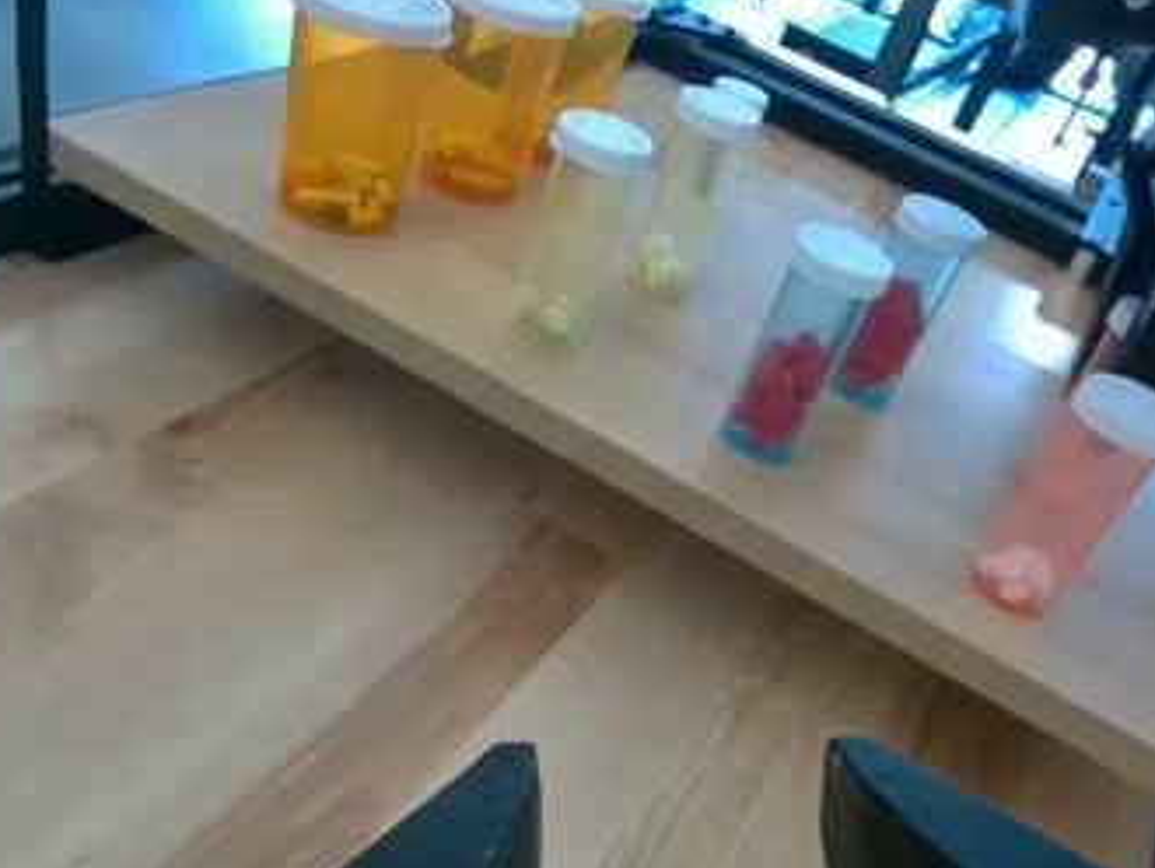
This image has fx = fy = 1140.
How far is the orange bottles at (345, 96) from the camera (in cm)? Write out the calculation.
True size ≈ 3.8 cm
Opposite edges: (289, 80), (423, 119)
Size in the image = √((423 - 289)² + (119 - 80)²) = 140 px
Distance = focal length × true size / size in the image = 1140 × 3.8 / 140 = 30.9 cm
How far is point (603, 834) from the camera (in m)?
0.25
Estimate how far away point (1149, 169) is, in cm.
30.6
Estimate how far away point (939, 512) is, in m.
0.32
